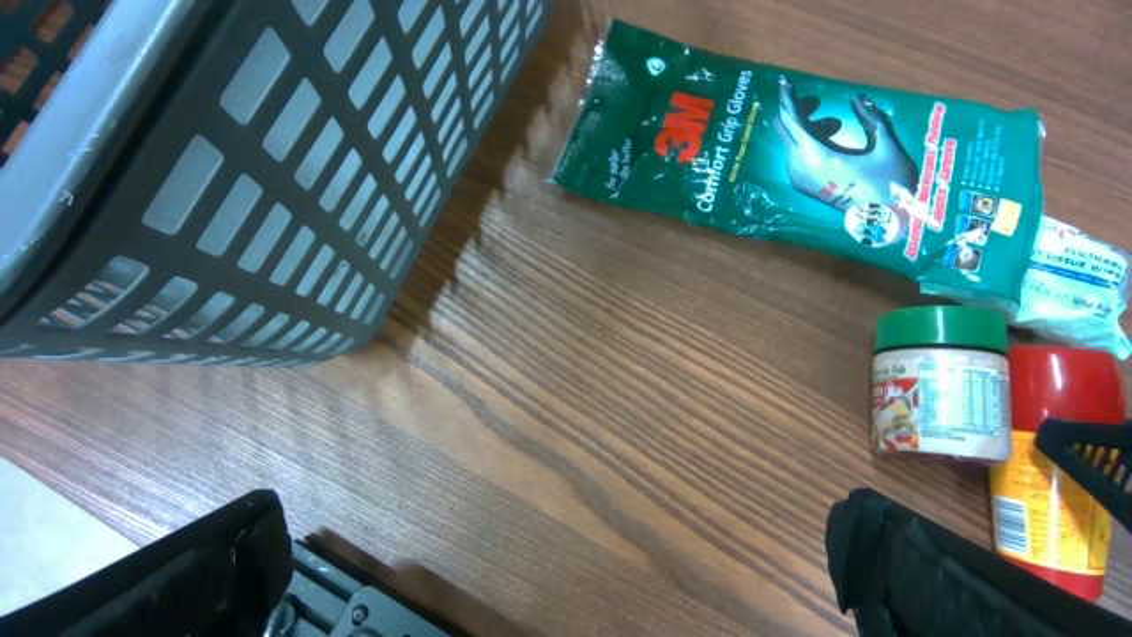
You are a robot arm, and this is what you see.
(1) How much does the green packet measure along its longest side?
Solution: Measured end to end, the green packet is approximately 294 millimetres.
(2) Tell me which of the green packet and the grey slatted basket sits nearer to the lens.
Solution: Looking at the green packet and the grey slatted basket, the camera sits closer to the grey slatted basket.
(3) what's the real distance the green packet at (x=881, y=176) to the grey slatted basket at (x=230, y=237)
Solution: The distance separating the green packet at (x=881, y=176) and the grey slatted basket at (x=230, y=237) is roughly 366 millimetres.
(4) Quick one: depth of the small jar at (x=941, y=370)?
Solution: The camera is separated from the small jar at (x=941, y=370) by 311 millimetres.
